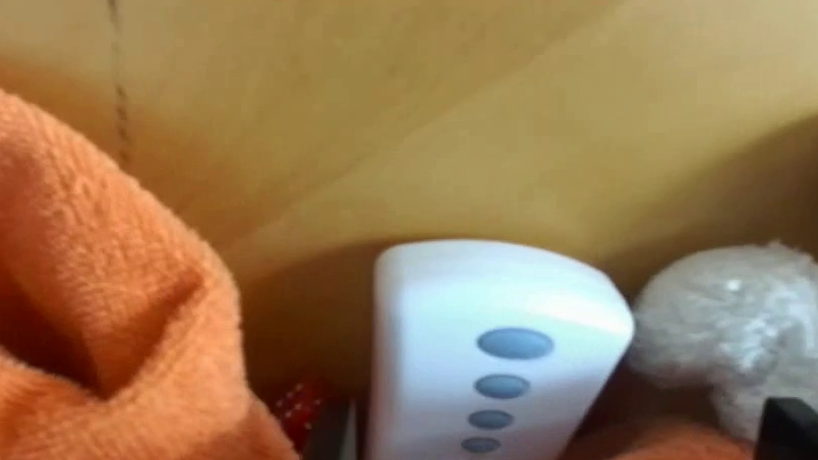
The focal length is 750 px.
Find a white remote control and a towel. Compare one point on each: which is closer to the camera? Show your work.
White remote control: at (506, 323), depth ≈ 16.1 cm
Towel: at (3, 394), depth ≈ 13.6 cm
Compare the depths: 13.6 < 16.1
Closer to the camera: towel
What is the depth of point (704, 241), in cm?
18.8
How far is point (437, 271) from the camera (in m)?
0.16
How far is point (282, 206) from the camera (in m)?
0.17
